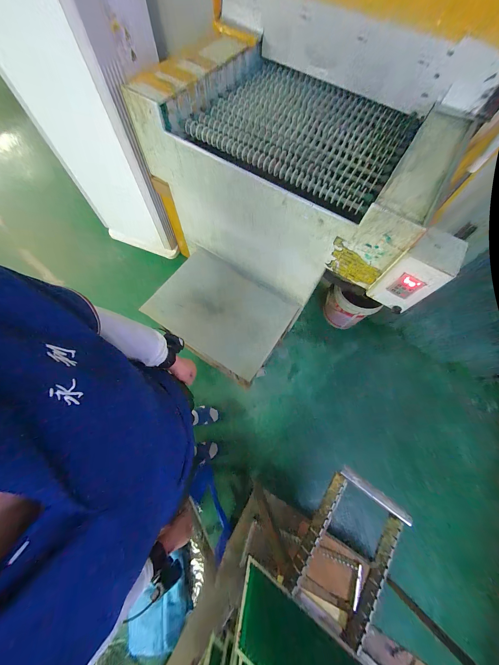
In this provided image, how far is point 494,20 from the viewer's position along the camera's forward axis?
0.594 metres

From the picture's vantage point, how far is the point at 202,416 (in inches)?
51.28

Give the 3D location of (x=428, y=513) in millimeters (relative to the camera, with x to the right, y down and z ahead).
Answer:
(768, 780, 974)

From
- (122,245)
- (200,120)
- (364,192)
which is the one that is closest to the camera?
(364,192)

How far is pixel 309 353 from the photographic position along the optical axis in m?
1.552

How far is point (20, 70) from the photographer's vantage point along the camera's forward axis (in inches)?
38.44

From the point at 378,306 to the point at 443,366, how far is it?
1.402ft

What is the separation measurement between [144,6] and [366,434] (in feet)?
6.369

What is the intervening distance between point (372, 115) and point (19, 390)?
1.192 metres

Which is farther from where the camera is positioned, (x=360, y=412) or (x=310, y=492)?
(x=360, y=412)

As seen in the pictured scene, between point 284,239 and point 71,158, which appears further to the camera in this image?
point 71,158

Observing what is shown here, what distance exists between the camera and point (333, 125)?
0.772m

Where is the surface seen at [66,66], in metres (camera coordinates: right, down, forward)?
(-0.763, -1.113, 0.946)

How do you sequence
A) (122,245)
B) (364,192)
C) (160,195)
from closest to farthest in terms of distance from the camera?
(364,192), (160,195), (122,245)

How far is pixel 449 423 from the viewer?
3.726 ft

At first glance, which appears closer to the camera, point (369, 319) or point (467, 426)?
point (467, 426)

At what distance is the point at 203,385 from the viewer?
134.5cm

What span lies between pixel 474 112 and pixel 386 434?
1.343 meters

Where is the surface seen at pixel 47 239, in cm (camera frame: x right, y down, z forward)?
(-154.3, -71.0, 173.1)

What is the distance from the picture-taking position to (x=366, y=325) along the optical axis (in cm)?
143.7

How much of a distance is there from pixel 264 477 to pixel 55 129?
2.095 metres

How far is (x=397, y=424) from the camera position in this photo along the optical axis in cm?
120.9

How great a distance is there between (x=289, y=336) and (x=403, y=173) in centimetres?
110.7
